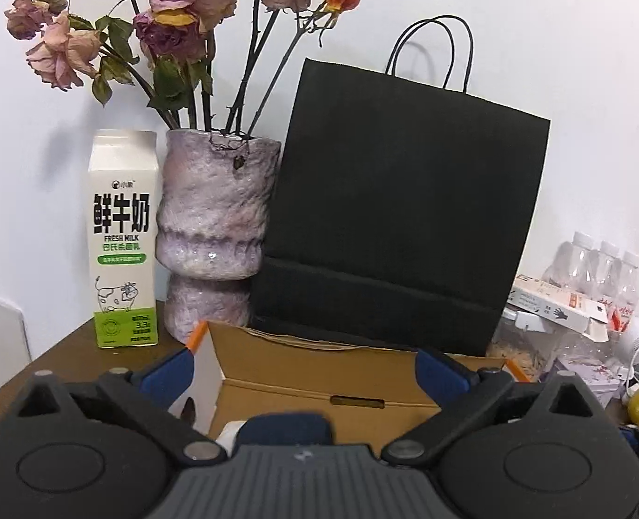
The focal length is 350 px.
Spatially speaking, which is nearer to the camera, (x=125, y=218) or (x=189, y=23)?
(x=189, y=23)

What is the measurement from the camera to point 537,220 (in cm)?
40.8

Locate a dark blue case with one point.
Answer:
(284, 425)

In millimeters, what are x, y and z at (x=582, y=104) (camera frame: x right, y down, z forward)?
(376, -220, 351)

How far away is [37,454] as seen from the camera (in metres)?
0.042

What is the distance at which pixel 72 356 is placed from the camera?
29.5cm

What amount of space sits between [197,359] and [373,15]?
43.6 cm

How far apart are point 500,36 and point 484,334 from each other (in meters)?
0.379

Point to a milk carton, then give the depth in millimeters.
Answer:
(122, 242), 304 millimeters

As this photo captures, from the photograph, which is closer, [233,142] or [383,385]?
[233,142]

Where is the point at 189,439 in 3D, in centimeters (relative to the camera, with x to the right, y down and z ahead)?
(-2.7, 3.8, 6.2)

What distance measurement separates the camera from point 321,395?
1.094 ft

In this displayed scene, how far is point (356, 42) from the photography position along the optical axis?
1.213 ft

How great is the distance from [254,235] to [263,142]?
93 mm

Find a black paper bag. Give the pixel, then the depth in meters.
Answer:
(400, 224), 0.319 meters

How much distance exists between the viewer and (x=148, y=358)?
13.14 inches

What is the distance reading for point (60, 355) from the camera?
0.289m

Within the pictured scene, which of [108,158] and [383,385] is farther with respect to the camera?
[383,385]

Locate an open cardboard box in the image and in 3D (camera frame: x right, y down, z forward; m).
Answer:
[330, 362], at (0.011, 0.099, 0.323)

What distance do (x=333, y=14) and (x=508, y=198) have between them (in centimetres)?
22.5

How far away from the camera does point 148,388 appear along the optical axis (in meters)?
0.098
